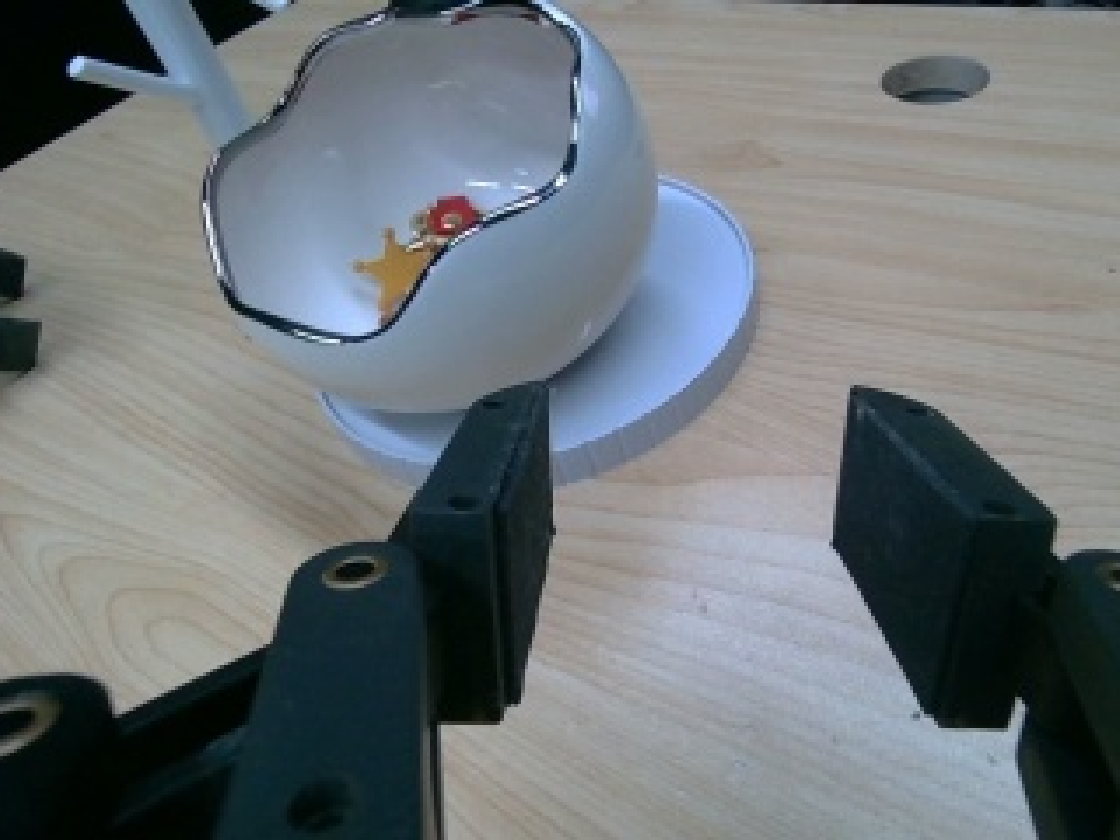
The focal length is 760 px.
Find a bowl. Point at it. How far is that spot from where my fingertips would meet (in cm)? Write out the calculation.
Where the fingertips would meet: at (695, 464), depth: about 11.2 cm
Bowl: at (432, 194), depth: about 28.9 cm
Forward = object depth - fingertip depth = 28.9 - 11.2 = 17.7 cm
Right of the fingertips: about -8.6 cm
Down from the fingertips: about -9.2 cm
Straight-line distance = sqrt(forward^2 + right^2 + down^2) = sqrt(17.7^2 + (-8.6)^2 + (-9.2)^2) = 21.7 cm
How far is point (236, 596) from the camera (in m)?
0.232
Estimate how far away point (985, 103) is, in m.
0.344
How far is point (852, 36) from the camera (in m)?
0.411
